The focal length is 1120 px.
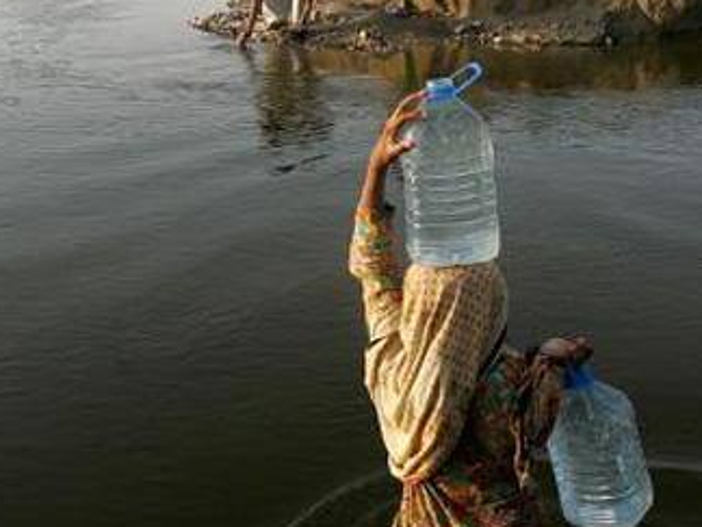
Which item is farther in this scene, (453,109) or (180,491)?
(180,491)

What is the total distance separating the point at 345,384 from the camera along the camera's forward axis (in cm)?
528

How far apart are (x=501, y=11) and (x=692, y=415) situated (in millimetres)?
9055

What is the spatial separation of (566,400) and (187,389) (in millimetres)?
2387

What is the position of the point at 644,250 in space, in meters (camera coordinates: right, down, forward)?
(1.79, -0.08, 6.67)

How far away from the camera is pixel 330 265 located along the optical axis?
663 cm

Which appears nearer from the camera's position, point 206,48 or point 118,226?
point 118,226

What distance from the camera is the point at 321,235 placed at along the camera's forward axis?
709 centimetres

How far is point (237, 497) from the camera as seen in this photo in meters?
4.49

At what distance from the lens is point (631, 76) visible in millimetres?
11347

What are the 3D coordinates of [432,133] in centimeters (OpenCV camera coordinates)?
(26, -42, 357)

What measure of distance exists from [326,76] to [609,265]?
217 inches

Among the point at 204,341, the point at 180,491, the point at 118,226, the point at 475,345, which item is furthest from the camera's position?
the point at 118,226

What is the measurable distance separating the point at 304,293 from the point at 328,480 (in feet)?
6.11

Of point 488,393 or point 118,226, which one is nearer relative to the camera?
point 488,393

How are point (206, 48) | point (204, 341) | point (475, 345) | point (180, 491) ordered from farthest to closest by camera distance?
point (206, 48), point (204, 341), point (180, 491), point (475, 345)

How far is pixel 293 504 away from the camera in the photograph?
14.5 ft

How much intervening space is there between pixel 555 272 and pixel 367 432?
2016 millimetres

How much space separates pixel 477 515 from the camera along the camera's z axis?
3242 millimetres

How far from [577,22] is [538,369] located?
10537 mm

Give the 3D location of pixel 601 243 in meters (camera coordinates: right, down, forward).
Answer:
(1.55, -0.12, 6.80)

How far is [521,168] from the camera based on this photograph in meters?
8.39

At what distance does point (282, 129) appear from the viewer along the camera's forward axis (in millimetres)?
9458
